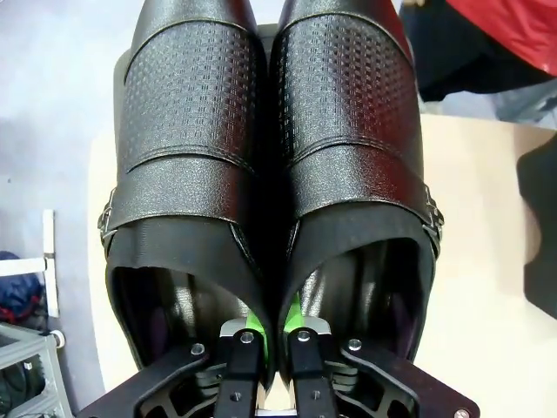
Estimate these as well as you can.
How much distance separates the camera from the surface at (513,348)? ~0.271 m.
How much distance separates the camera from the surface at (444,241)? ~0.285 m.
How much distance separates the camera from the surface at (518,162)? ~0.286 m.
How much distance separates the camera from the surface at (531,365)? ~0.267 m.
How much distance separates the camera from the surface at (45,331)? ~1.155 m.
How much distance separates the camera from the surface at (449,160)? ~0.291 m.
